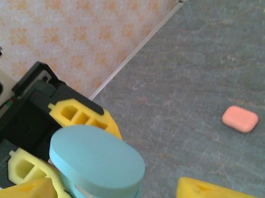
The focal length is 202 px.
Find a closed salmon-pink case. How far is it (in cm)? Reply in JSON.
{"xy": [240, 118], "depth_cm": 40.1}
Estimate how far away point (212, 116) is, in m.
0.45
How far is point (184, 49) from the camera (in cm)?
59.7
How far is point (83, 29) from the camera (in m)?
0.66
